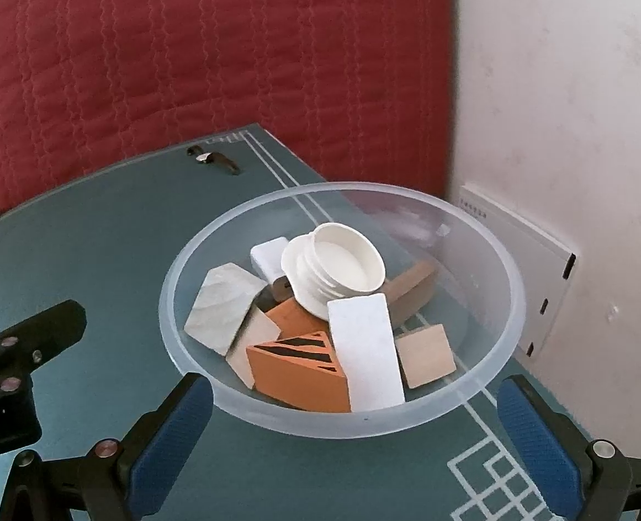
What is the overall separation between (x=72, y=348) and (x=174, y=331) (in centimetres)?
11.9

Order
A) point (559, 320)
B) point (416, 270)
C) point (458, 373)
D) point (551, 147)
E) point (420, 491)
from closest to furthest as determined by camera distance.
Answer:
1. point (420, 491)
2. point (458, 373)
3. point (416, 270)
4. point (551, 147)
5. point (559, 320)

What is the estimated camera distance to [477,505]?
11.2 centimetres

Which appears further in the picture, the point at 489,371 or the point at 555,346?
the point at 555,346

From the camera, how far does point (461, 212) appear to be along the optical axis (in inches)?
9.74

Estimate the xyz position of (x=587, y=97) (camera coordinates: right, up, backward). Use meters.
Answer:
(0.489, 0.318, -0.439)

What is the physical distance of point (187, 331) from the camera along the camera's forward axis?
18.3 centimetres

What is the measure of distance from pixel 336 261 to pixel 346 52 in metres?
0.64

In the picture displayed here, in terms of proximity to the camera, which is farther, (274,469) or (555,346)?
(555,346)

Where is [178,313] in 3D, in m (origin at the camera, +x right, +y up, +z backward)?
(-0.084, -0.030, -0.187)

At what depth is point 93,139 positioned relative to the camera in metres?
0.54

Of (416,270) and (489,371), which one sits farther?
(416,270)

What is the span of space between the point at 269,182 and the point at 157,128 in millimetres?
369

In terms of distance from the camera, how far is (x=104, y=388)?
0.571ft

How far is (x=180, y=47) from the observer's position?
523 millimetres

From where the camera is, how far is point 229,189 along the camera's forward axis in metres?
0.40

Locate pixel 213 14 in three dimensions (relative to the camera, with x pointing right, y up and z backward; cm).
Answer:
(-21.8, 47.4, -51.0)

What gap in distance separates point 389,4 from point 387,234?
2.133ft

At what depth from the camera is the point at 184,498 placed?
4.92 inches

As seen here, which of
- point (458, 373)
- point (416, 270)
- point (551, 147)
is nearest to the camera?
point (458, 373)

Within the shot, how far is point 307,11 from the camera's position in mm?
565

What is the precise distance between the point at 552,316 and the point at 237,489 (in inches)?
30.81

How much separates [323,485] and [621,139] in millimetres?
676
